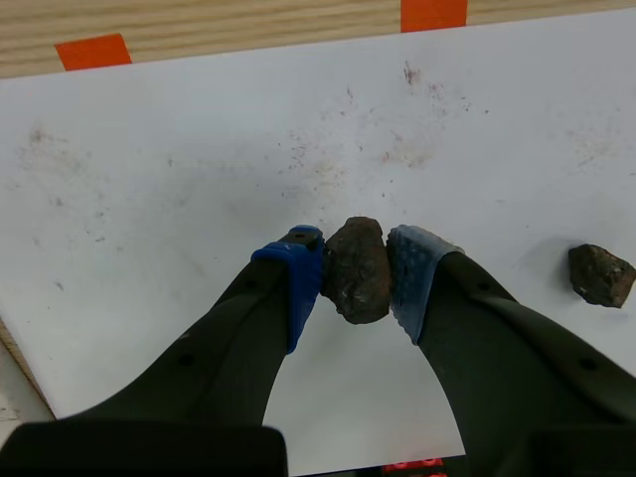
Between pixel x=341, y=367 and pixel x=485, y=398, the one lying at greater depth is pixel x=341, y=367.
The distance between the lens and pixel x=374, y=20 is 12 centimetres.
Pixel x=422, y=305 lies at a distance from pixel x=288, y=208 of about 6 centimetres.
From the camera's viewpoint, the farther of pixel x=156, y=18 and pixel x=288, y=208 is pixel x=288, y=208.
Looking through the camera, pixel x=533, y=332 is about 8 centimetres away.
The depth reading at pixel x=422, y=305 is 12 centimetres.
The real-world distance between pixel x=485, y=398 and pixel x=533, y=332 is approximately 2 centimetres.
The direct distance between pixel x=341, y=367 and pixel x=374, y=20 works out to 14 centimetres.
